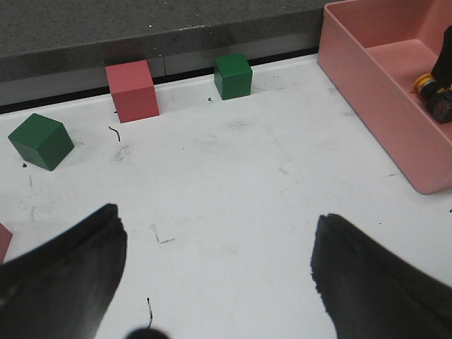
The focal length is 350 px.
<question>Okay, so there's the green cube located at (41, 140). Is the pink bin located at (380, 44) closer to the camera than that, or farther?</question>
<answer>Farther.</answer>
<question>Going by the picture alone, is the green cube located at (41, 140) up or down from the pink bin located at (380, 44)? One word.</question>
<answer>Down.</answer>
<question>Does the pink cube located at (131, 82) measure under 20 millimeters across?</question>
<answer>No.</answer>
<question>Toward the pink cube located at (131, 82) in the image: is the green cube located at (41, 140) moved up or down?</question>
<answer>Up.</answer>
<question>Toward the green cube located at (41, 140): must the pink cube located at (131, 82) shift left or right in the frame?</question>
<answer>Left.</answer>
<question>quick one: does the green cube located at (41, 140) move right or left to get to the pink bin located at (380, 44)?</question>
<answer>Right.</answer>
